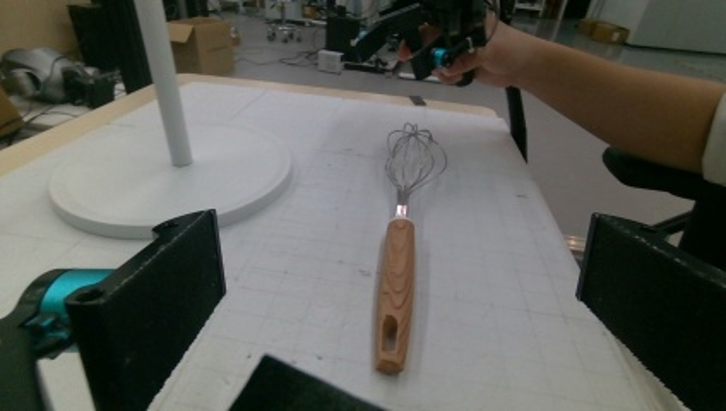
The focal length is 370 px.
Which of the whisk located at (416, 161) and the wooden handle located at (394, 315) is at the greater distance from the camera? Tell me briefly.
The farther one is the whisk.
Between the whisk located at (416, 161) and the wooden handle located at (394, 315), how far is it (inches)? Tell me briefly.
Estimated: 9.6 inches.
What's the grasp width for the wooden handle located at (394, 315) (inches)? Tell me briefly.
Approximately 0.8 inches.
